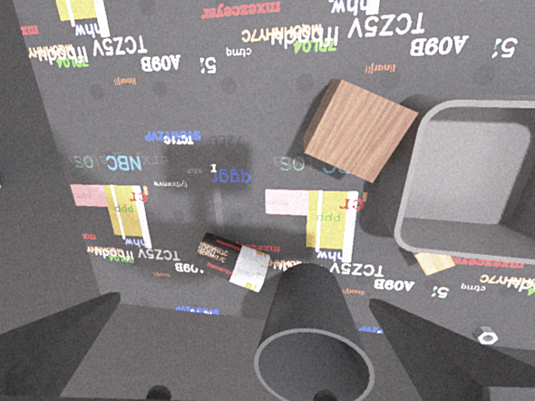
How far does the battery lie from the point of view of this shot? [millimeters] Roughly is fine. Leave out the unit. 232
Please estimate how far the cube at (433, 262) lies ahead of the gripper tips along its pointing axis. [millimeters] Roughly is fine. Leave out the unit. 91
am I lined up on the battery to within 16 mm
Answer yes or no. No.
